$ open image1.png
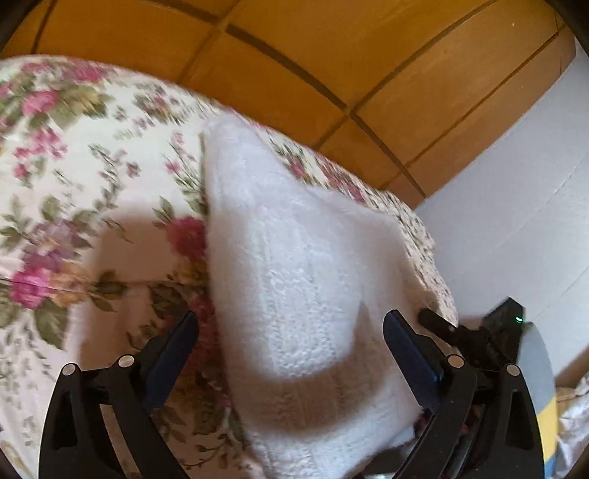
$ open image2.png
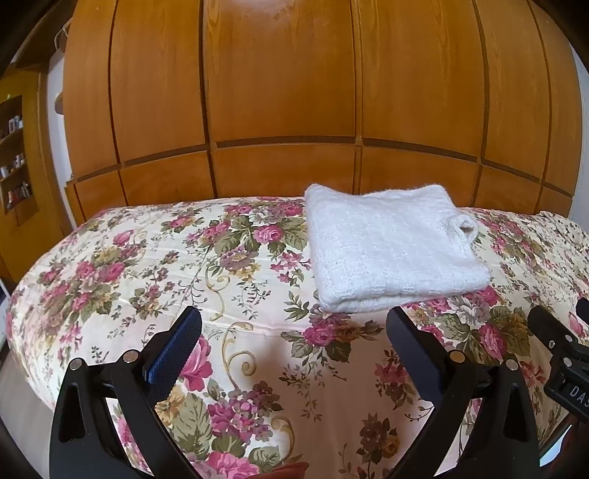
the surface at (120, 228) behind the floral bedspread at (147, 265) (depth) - 0.110 m
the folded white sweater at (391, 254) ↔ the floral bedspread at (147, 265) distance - 0.359 m
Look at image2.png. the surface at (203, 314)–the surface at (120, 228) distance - 0.381 m
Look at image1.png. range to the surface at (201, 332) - 0.122 m
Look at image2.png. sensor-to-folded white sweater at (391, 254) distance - 0.224 m
